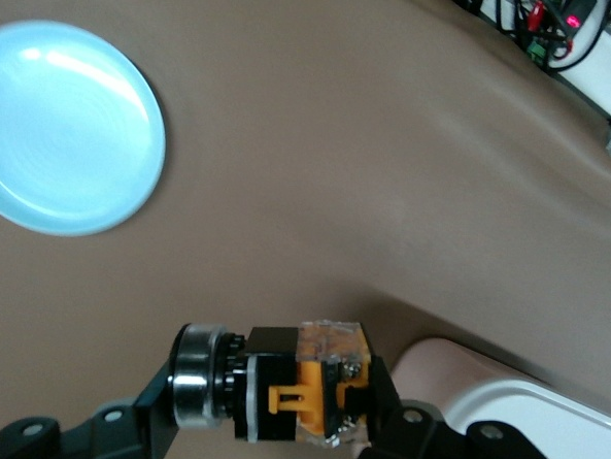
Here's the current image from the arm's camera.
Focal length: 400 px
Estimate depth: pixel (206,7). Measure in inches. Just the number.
14.8
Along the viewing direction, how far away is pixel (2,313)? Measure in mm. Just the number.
396
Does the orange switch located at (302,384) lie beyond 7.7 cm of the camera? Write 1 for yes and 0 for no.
1
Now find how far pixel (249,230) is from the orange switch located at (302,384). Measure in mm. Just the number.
309
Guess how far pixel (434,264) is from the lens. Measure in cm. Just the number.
46.8
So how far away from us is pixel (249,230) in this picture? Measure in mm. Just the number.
423
